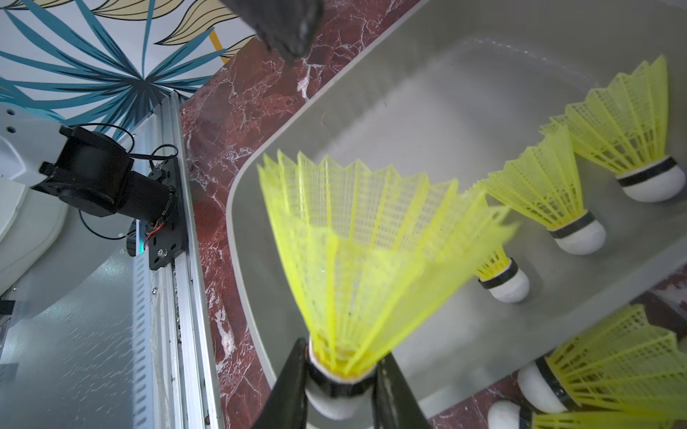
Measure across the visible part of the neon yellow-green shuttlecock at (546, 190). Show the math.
True size ≈ 7.6 cm
Edge pixels: (521, 154), (589, 253)
Apparent size = √((589 − 521)² + (253 − 154)²) = 120 px
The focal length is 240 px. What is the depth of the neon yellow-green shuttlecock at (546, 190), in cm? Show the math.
Distance = focal length × true size / apparent size = 240 × 7.6 / 120 = 15.2 cm
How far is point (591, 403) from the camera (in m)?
0.13
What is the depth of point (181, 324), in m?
0.31
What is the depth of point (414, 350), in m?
0.19
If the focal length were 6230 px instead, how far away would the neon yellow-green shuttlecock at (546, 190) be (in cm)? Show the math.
Distance = focal length × true size / apparent size = 6230 × 7.6 / 120 = 394.6 cm
